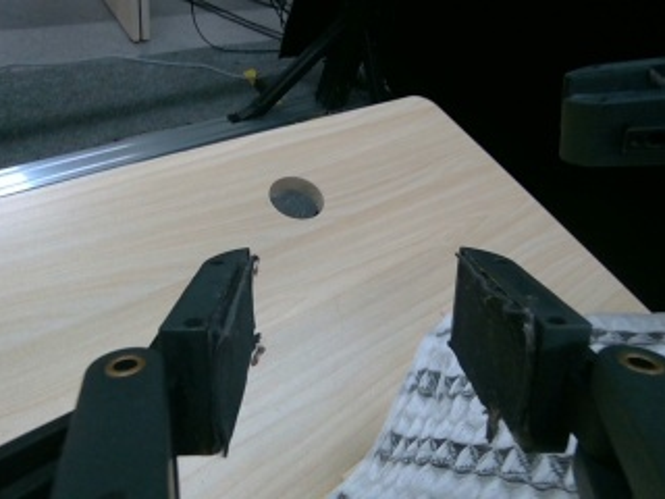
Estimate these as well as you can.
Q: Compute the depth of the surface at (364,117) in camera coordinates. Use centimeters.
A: Looks like 49.8 cm.
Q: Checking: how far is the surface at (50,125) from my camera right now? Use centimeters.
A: Around 114.2 cm.
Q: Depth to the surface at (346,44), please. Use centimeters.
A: Estimated at 130.6 cm.
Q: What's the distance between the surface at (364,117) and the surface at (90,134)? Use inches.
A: It's about 37.8 in.
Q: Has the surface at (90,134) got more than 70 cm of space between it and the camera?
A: Yes
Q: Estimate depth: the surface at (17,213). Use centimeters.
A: Estimated at 31.3 cm.
